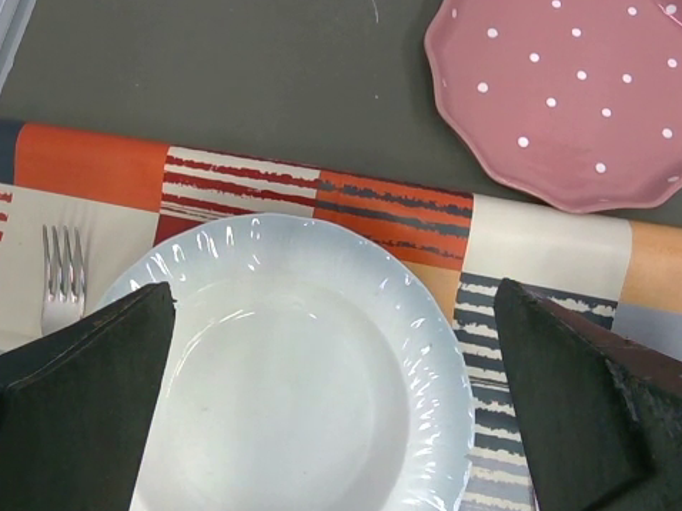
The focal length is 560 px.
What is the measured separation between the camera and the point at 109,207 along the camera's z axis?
1.094 feet

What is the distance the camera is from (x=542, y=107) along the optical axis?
0.353 m

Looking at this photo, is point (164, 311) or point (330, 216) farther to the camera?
point (330, 216)

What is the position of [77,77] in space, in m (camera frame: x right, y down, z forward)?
(-0.175, -0.118, 0.358)

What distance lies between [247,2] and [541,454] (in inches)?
13.76

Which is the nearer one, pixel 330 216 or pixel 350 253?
pixel 350 253

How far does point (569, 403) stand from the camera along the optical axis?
10.4 centimetres

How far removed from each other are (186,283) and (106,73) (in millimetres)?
166

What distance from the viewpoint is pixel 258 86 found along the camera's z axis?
0.360m

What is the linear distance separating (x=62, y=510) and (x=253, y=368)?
8.60 inches

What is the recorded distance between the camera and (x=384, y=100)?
1.184ft

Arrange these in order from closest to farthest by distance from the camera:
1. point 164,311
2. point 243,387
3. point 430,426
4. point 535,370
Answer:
point 535,370
point 164,311
point 430,426
point 243,387

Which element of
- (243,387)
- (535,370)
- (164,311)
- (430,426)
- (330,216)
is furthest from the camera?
(330,216)

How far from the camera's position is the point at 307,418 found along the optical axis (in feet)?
1.009

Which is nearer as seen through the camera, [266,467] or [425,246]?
[266,467]

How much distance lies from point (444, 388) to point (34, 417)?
0.231m

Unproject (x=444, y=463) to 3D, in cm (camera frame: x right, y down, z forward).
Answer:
(5.1, 10.2, 28.1)

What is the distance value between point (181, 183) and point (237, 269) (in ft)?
0.231

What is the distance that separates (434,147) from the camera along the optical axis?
13.98 inches

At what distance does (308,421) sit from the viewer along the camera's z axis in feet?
1.007

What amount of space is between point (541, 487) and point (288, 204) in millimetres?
236

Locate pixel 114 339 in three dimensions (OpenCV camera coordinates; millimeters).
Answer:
(-46, 17, 112)

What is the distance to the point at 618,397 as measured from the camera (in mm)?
87
